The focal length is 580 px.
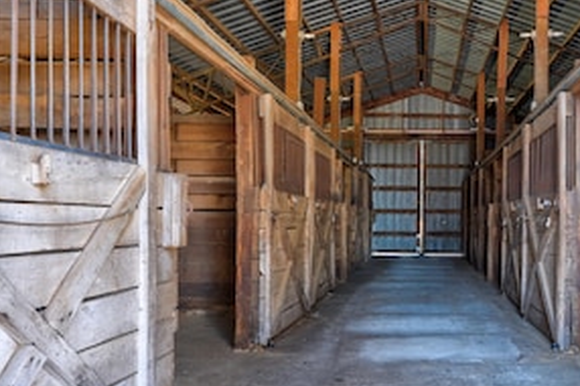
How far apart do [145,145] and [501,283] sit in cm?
681

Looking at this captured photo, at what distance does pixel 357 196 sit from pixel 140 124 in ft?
34.2

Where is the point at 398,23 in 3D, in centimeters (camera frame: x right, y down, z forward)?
(295, -448, 1539)

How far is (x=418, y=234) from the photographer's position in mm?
19323

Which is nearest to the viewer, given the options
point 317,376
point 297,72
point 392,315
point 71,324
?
point 71,324

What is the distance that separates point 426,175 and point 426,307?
12657 mm

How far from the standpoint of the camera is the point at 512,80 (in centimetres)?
1714

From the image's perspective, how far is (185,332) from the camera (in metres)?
6.18

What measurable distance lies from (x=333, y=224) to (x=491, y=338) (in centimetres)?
432

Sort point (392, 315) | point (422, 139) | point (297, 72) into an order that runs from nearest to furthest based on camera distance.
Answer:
point (392, 315) < point (297, 72) < point (422, 139)

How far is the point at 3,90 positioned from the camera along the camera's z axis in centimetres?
336

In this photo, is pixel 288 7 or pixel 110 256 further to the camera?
pixel 288 7

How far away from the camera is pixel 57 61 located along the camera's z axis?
335 cm

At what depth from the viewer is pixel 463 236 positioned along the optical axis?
1735 cm

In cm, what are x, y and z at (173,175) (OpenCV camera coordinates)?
(-60, -9, 341)

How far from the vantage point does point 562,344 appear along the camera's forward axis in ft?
15.3

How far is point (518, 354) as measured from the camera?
15.1 ft

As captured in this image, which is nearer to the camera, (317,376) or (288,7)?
(317,376)

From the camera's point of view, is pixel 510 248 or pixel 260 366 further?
pixel 510 248

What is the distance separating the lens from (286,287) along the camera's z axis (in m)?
6.19

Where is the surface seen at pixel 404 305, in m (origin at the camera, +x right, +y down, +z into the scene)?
(1.58, 1.54, 7.71)

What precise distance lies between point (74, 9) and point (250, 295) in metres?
2.99

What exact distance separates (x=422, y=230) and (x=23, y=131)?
17.1m
